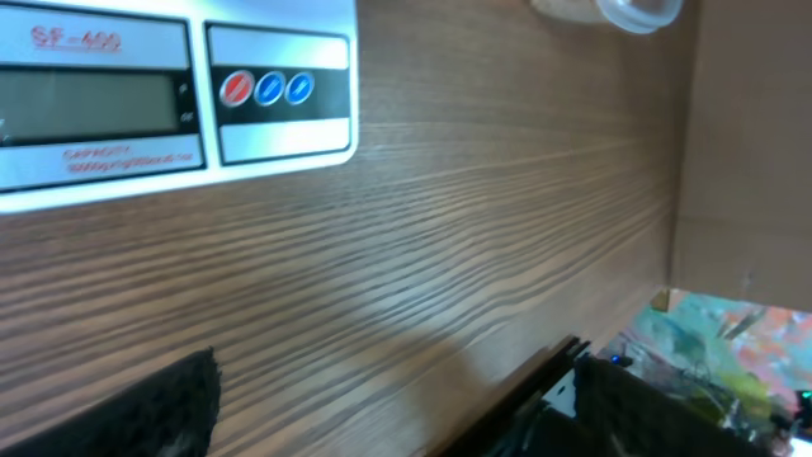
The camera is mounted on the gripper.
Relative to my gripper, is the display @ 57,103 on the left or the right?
My answer: left.
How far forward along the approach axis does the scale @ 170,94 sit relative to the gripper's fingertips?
Around 8.7 centimeters forward.
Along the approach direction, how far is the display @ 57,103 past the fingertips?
It's 6.4 centimeters.
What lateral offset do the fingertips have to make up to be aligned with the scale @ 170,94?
8.7 centimeters to the left, more or less.
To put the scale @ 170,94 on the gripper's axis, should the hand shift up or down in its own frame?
It's up in the gripper's frame.
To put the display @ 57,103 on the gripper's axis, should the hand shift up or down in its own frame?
Move the gripper up.
